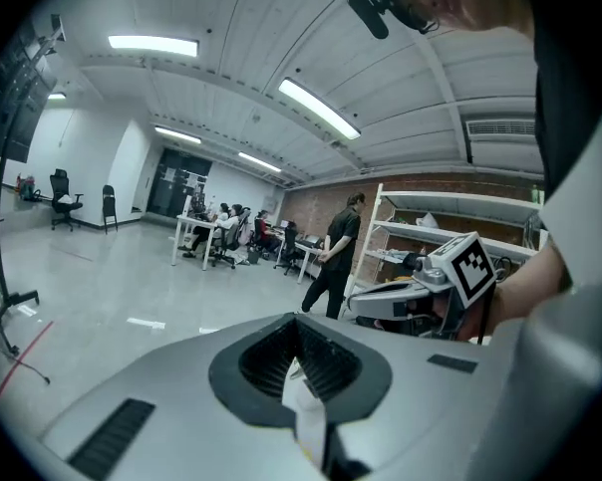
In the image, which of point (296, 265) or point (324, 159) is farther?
point (296, 265)

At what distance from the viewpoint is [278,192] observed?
5.343m

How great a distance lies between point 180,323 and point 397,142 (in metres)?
3.655

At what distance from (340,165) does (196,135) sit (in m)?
3.643

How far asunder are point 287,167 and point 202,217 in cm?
300.8

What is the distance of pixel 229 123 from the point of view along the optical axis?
2575 mm

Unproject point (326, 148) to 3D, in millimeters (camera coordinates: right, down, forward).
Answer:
(562, -1960, 2932)

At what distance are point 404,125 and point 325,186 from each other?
252.2 cm

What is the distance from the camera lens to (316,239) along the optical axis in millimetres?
3355

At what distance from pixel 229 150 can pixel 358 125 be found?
3.557 meters

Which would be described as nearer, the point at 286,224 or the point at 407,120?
the point at 407,120

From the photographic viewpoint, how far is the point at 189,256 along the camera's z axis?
2.376m

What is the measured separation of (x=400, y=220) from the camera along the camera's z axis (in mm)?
1968

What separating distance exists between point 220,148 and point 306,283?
4331mm

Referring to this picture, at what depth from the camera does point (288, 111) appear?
195.9 cm

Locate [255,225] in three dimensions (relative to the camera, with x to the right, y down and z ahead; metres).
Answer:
(-1.257, -0.417, 4.055)

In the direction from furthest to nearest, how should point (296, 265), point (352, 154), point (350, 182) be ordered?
point (296, 265), point (350, 182), point (352, 154)

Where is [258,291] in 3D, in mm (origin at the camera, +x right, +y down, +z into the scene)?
(-618, 753, 2105)

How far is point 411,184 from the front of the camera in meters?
2.184

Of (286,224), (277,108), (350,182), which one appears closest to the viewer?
(277,108)

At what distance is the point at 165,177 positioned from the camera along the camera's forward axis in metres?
3.386

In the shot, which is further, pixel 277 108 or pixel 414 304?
pixel 277 108

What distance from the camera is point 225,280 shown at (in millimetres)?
2075
